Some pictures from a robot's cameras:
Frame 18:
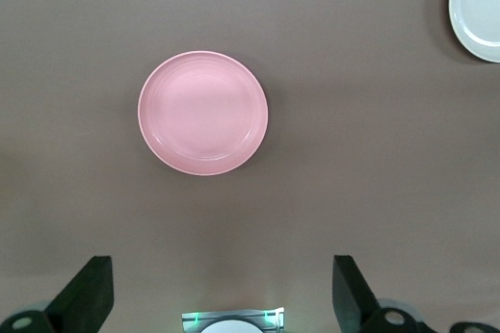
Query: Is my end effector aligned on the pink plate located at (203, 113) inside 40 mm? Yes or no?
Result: No
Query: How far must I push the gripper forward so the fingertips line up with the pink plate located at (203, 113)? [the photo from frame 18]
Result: 433 mm
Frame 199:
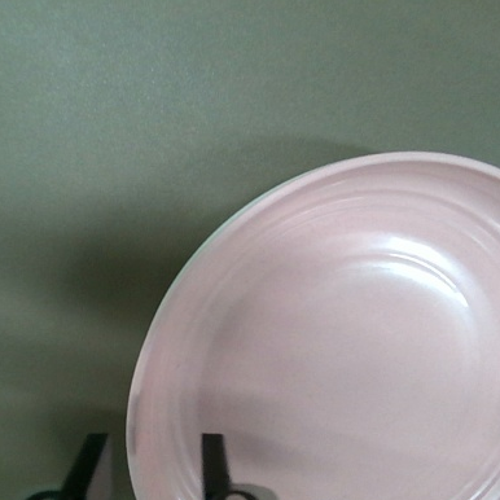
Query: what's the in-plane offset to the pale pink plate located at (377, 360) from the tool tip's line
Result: Right: 90 mm / up: 23 mm
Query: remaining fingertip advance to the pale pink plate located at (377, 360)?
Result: 45 mm
